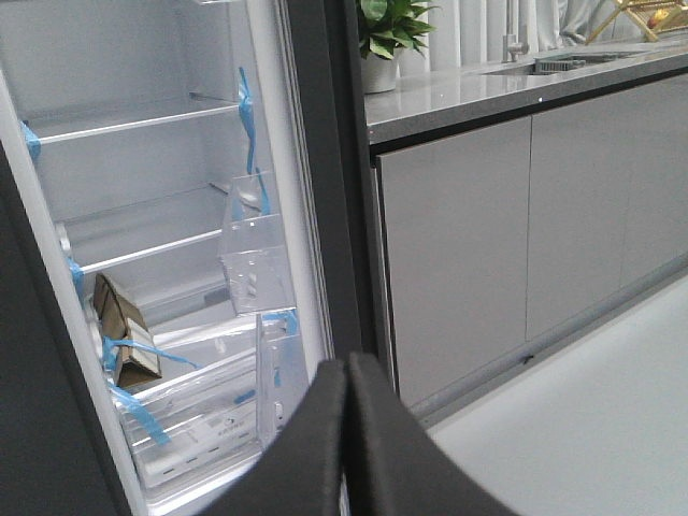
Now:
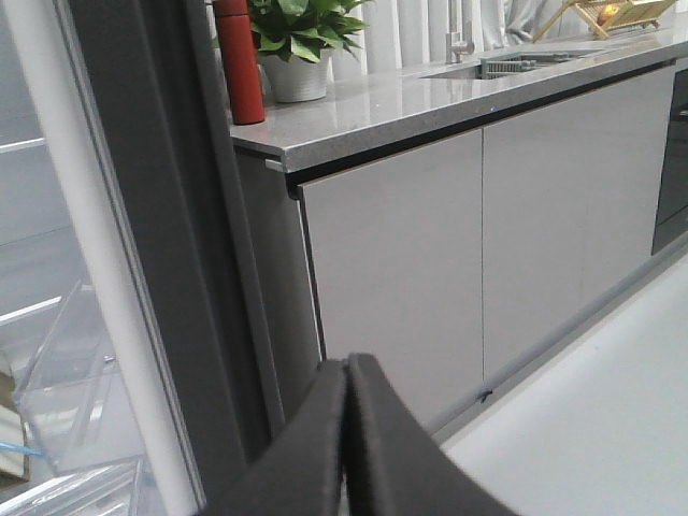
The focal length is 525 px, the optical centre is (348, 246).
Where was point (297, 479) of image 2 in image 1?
on the gripper
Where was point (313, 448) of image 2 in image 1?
on the gripper
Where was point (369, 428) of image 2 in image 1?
on the gripper
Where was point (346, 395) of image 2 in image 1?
on the gripper
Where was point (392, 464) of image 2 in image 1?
on the gripper
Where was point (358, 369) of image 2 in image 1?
on the gripper
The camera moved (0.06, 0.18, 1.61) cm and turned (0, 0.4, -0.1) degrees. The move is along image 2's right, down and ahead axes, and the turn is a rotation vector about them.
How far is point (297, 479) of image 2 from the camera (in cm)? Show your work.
In image 1: it moves with the camera, so can't triangulate
Depth ≈ 7.0 cm
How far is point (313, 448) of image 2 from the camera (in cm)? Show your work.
In image 1: it moves with the camera, so can't triangulate
Depth ≈ 7.7 cm
